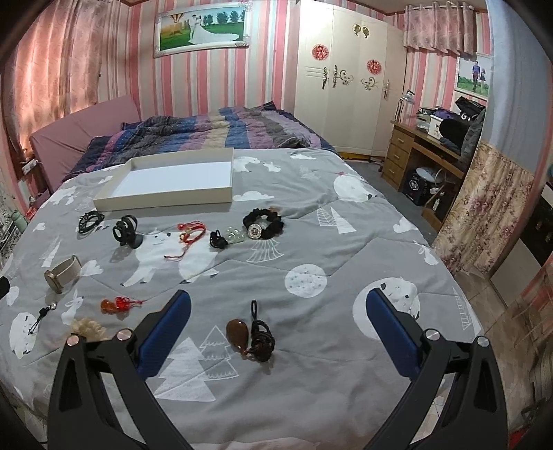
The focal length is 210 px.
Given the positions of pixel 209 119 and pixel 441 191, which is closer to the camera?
pixel 441 191

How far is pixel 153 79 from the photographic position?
209.6 centimetres

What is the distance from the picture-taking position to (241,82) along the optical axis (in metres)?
2.46

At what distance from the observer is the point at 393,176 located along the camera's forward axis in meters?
2.22

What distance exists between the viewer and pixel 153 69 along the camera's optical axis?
2.00 meters

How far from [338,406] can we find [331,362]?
2.06 inches

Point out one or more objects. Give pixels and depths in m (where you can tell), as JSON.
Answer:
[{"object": "wooden desk", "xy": [425, 145], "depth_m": 1.704}, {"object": "dark cord", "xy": [264, 341]}]

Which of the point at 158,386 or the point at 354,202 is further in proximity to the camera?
the point at 354,202

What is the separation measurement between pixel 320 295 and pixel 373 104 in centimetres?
298.8

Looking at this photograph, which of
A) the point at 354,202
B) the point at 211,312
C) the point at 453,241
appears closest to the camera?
the point at 211,312

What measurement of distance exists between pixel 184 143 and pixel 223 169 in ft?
3.63

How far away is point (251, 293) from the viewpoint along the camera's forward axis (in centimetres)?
25.7

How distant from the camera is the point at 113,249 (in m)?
0.29

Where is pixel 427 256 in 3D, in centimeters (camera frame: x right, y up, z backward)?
(27.2, -5.3, -31.5)

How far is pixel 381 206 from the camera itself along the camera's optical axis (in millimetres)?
432

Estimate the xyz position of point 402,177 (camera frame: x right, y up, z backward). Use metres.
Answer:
(1.400, 0.564, -2.054)

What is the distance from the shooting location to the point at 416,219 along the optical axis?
1757mm

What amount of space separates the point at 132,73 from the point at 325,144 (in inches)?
116.97
